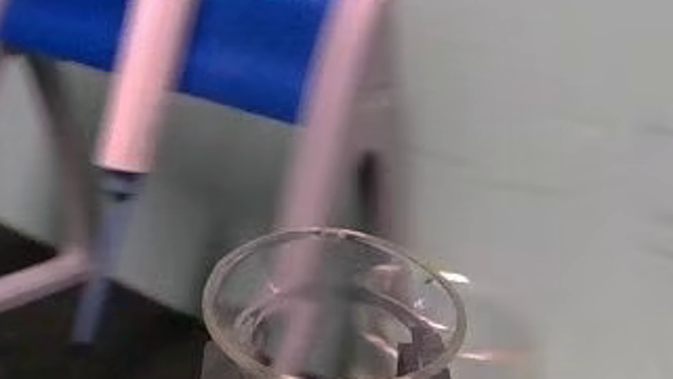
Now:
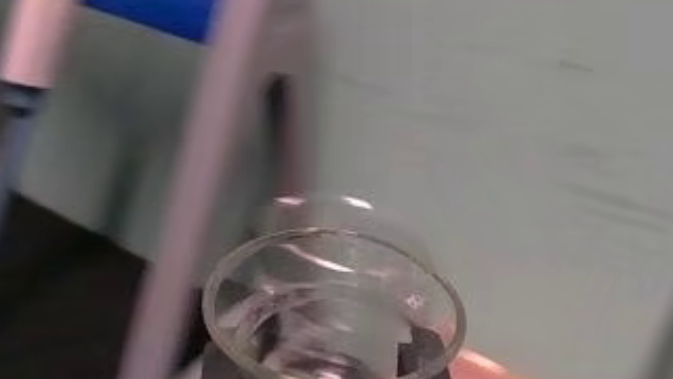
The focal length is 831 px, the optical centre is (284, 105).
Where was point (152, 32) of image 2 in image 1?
[238, 115]
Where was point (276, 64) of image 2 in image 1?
[367, 140]
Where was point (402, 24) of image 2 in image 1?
[488, 96]
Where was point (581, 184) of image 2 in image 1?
out of view
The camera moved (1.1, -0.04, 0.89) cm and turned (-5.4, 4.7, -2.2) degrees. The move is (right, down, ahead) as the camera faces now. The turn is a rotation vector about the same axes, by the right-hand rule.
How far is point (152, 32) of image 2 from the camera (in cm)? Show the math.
Same point in image 1: (238, 115)
Lens distortion: small
Without the rotation = (238, 115) rotated by (5.4, -4.7, 2.2) degrees = (170, 33)
Shift in x = 170 - 152 = 18 px
Pixels from centre = 170 - 284 = -114 px
Depth = (focal length * move right - pixels from centre * move ahead) / shift = (831 * 1.1 - (-114) * 0.89) / 18 = (914.1 - (-101.46)) / 18 = 1015.56 / 18 = 56.4 cm
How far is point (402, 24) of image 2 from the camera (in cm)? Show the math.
Same point in image 1: (488, 96)
Lens distortion: small
Without the rotation = (488, 96) rotated by (5.4, -4.7, 2.2) degrees = (419, 25)
Shift in x = 419 - 402 = 17 px
Pixels from centre = 419 - 284 = 135 px
Depth = (focal length * move right - pixels from centre * move ahead) / shift = (831 * 1.1 - 135 * 0.89) / 17 = (914.1 - 120.15) / 17 = 793.95 / 17 = 46.7 cm
